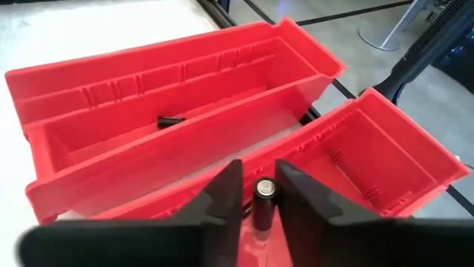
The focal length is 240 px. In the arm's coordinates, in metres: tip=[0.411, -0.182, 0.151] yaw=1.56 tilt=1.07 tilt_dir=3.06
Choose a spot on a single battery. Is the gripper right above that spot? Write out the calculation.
Single battery: at (264, 194)
Going straight down, the gripper lands at: (225, 253)
Gap right in the picture ≈ 0.000 m
Gap up in the picture ≈ -0.014 m (measured in the arm's xy plane; from this camera angle, the point appears above the landing spot)
Picture right, in the arm's axes = (cos(yaw), sin(yaw)) = (cos(1.56), sin(1.56)) = (0.011, 1.000)
Picture up, in the arm's axes = (-sin(yaw), cos(yaw)) = (-1.000, 0.011)
Move = gap right × picture right + gap up × picture up = 0.000 × (0.011, 1.000) + (-0.014) × (-1.000, 0.011) = (0.014, 0.000) m
New position = tip + move = (0.411, -0.182) + (0.014, 0.000) = (0.425, -0.182) m
Length of the move = √(0.014² + 0.000²) = 0.014 m
Lined up (within 0.02 m)? 0.014 < 0.02, so yes
